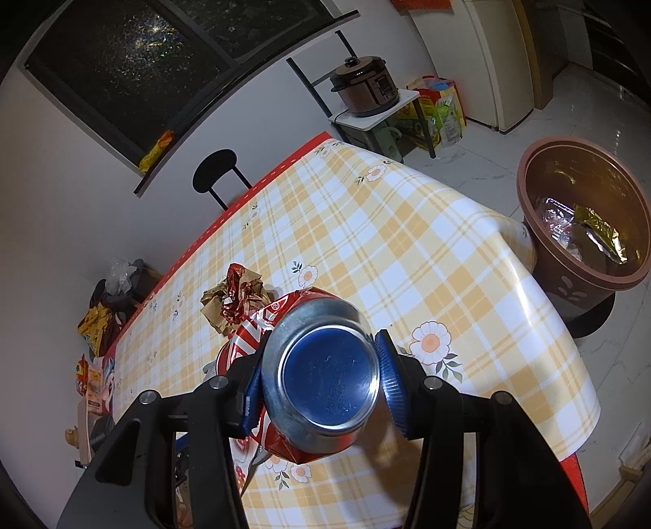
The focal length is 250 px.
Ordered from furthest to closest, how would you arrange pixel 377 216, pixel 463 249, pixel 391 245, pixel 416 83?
pixel 416 83, pixel 377 216, pixel 391 245, pixel 463 249

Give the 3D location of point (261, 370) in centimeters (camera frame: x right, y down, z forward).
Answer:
(-2.4, 3.8, 8.9)

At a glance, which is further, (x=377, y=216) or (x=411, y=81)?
(x=411, y=81)

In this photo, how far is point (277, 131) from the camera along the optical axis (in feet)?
3.905

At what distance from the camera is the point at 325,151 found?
1.451ft

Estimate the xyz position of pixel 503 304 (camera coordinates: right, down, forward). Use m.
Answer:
(0.140, 0.026, 0.157)

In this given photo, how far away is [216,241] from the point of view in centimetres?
52.0

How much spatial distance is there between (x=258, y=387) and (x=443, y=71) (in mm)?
1764

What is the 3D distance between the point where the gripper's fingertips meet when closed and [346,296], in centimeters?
15.0

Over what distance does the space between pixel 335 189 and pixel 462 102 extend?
1.491 meters

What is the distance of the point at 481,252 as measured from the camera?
18.1 cm

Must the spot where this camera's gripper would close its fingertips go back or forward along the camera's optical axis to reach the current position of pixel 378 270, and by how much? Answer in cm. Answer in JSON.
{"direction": "forward", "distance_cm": 13.6}

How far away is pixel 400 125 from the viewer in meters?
1.284

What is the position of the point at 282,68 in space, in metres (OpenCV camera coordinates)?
(-0.211, -1.036, 0.960)

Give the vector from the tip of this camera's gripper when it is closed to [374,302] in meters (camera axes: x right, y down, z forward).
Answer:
(0.052, -0.004, 0.125)

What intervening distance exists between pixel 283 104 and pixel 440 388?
1.400 metres

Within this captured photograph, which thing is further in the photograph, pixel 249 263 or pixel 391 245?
pixel 249 263

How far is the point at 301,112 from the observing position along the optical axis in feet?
3.837

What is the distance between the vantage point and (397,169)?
0.960 feet

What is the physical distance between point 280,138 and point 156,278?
1.100 metres

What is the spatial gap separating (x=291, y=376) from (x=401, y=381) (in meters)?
0.039

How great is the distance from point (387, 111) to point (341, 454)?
1208mm

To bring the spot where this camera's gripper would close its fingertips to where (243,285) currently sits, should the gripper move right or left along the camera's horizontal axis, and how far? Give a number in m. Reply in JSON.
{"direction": "left", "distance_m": 0.094}

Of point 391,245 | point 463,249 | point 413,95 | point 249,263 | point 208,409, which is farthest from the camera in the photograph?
point 413,95

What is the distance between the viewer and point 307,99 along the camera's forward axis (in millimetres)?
1132

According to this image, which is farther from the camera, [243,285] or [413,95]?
[413,95]

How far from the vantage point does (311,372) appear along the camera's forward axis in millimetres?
87
